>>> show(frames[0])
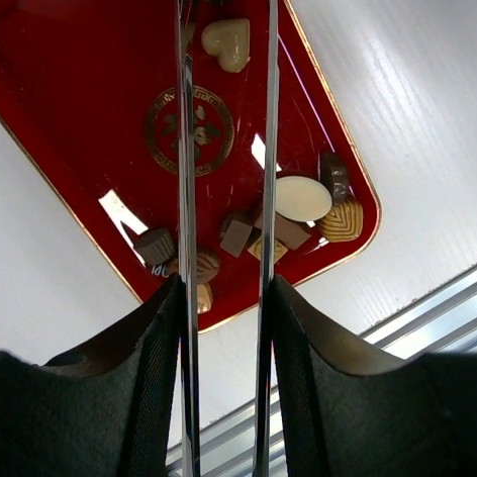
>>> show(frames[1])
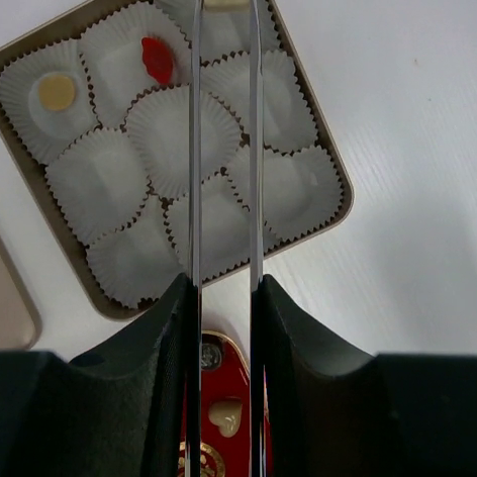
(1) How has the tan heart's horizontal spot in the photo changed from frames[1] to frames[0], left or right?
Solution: Right.
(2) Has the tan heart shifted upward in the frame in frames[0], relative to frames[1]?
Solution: Yes.
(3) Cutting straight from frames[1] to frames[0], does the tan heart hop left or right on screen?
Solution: Right.
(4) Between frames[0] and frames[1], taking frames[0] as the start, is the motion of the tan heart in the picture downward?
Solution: Yes.
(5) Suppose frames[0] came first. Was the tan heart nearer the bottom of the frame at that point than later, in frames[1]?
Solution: No.
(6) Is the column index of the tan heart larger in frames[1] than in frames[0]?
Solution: No.
